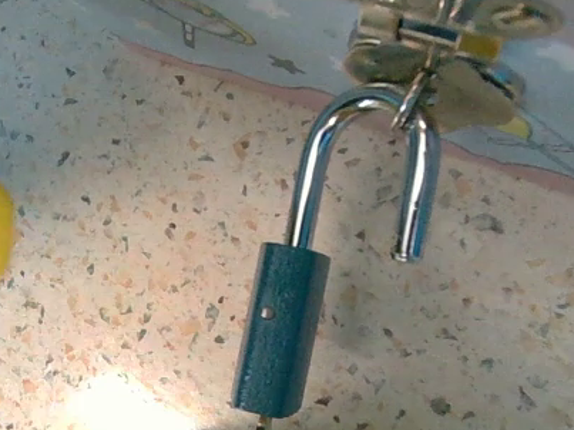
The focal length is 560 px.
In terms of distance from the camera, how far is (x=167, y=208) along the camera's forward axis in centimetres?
12.9

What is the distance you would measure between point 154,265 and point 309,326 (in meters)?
0.059

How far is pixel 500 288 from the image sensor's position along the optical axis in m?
0.109

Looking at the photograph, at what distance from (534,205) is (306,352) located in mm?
58

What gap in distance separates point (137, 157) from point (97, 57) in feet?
0.094

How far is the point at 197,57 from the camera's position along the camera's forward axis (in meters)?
0.118

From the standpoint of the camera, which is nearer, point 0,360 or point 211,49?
point 211,49

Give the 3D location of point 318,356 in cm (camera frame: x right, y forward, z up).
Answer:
(0.6, 11.6, -3.0)

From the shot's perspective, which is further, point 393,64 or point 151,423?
point 151,423

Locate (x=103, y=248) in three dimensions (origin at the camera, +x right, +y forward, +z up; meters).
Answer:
(-0.044, 0.131, -0.008)

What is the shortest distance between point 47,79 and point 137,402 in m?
0.085

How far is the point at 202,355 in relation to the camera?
0.122m

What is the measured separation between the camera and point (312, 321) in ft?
0.261

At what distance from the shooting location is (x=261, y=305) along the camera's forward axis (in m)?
0.078

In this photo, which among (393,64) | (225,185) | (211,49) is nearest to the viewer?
(393,64)

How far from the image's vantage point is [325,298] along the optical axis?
117 mm

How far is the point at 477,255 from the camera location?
0.111m

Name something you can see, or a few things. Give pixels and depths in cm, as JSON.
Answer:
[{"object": "small blue padlock", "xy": [279, 329], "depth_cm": 7.7}]
